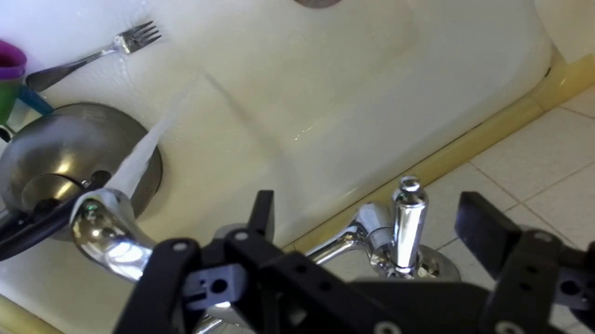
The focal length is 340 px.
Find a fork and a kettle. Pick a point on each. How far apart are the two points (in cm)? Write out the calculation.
Fork: at (137, 37), depth ≈ 46.5 cm
Kettle: at (65, 153), depth ≈ 43.6 cm
Offset across the image ≈ 17.8 cm
Depth offset = 46.5 − 43.6 = 2.9 cm
Total distance = √(offset across the image² + depth offset²) = √(17.8² + 2.9²) = 18.0 cm
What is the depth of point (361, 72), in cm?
51.2
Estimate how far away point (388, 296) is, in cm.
8.9
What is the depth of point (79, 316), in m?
0.497
